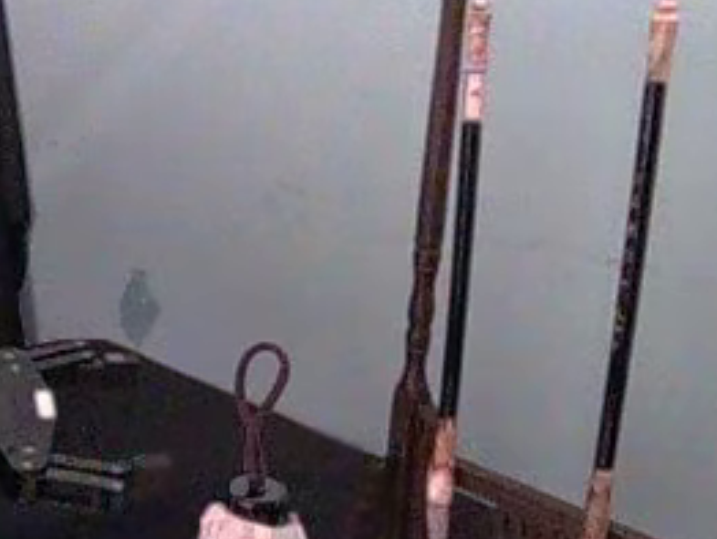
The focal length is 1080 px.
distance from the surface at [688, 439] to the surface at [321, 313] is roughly 295 mm
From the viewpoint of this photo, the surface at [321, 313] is 826 mm away.
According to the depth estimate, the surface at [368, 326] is 793 mm from the camera.
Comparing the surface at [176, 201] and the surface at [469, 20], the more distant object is the surface at [176, 201].
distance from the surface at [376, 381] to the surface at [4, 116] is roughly 534 mm
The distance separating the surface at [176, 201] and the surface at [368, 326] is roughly 237 mm.
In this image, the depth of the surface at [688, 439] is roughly 629 mm.
